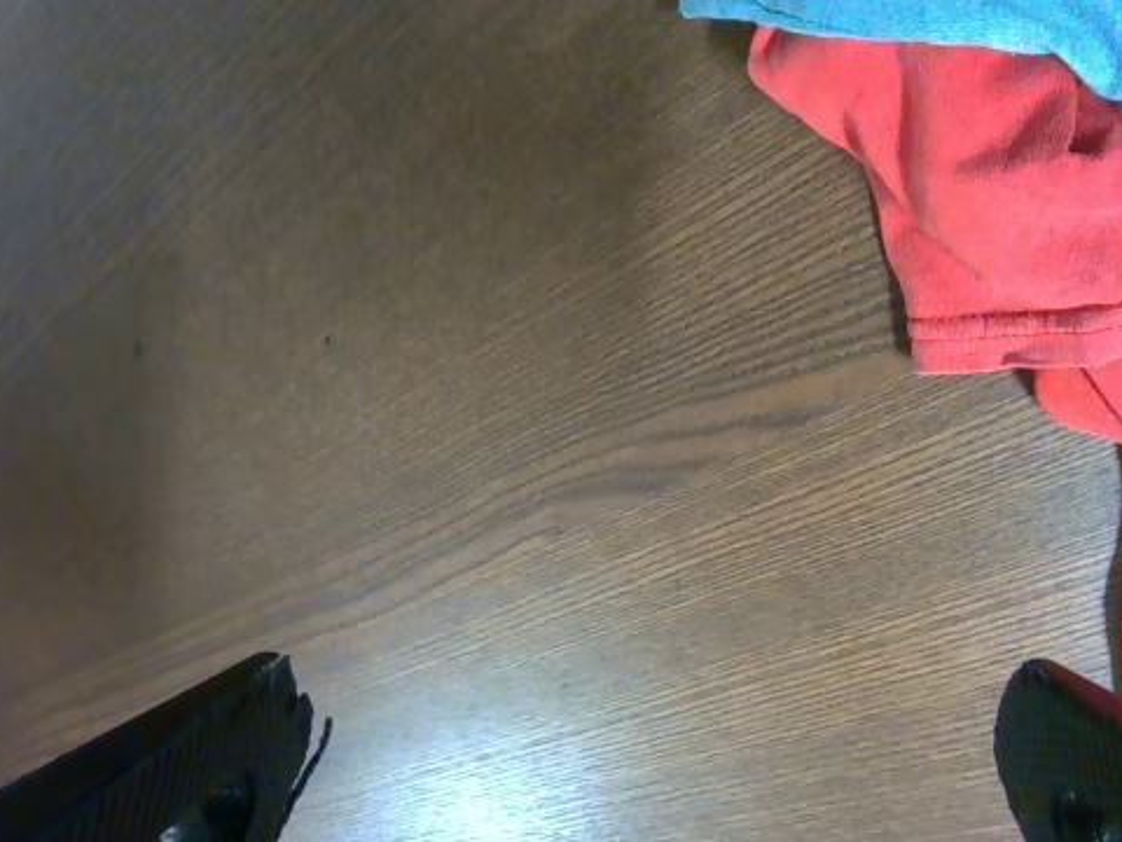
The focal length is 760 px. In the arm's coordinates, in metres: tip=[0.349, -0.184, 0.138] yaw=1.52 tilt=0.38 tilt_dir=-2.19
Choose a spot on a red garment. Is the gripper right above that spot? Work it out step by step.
Red garment: at (1085, 258)
Where the gripper would land: (807, 431)
Offset right in the picture: about 0.064 m
Offset up in the picture: about 0.052 m
Picture right, in the arm's axes = (cos(yaw), sin(yaw)) = (cos(1.52), sin(1.52)) = (0.051, 0.999)
Picture up, in the arm's axes = (-sin(yaw), cos(yaw)) = (-0.999, 0.051)
Move = offset right * picture right + offset up * picture up = 0.064 * (0.051, 0.999) + 0.052 * (-0.999, 0.051) = (-0.049, 0.067) m
New position = tip + move = (0.349, -0.184) + (-0.049, 0.067) = (0.300, -0.117) m
Distance to move = sqrt((-0.049)^2 + 0.067^2) = 0.083 m
Lined up (within 0.02 m)? 0.083 >= 0.02, so no
